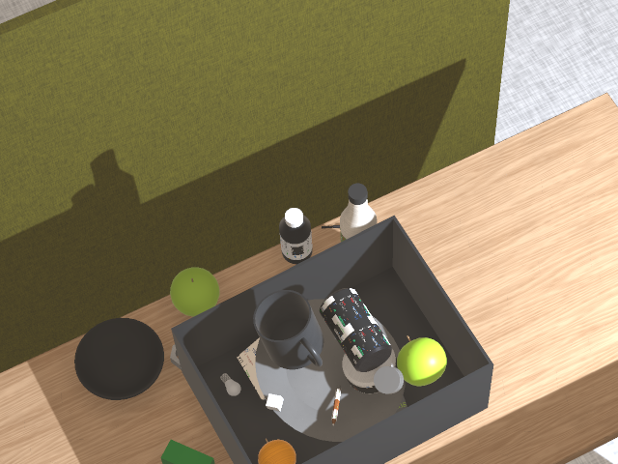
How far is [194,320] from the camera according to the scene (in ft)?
8.837

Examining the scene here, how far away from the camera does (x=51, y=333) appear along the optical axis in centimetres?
356.3

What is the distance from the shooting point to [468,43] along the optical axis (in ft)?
11.167

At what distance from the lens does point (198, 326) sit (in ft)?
8.913

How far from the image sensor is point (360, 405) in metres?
2.723

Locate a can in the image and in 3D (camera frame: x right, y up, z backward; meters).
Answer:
(355,330), at (0.072, -0.150, -2.661)

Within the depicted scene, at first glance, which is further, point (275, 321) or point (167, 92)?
point (167, 92)

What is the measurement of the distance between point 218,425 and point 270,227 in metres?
0.990

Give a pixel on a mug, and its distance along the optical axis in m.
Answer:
(289, 330), 2.725 m

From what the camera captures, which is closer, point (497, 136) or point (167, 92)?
point (167, 92)

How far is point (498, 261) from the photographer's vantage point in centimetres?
291.1

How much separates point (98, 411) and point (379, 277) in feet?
1.683

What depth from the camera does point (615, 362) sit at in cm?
281.6

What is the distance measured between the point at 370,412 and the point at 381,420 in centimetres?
2.2

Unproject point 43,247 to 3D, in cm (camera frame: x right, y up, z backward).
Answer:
(-50.1, -3.0, -327.8)

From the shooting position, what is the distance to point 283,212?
361.1 cm

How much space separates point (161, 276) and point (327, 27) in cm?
73.9

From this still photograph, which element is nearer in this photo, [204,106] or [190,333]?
[190,333]

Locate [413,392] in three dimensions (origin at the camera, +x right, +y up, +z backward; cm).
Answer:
(16.9, -26.0, -280.0)
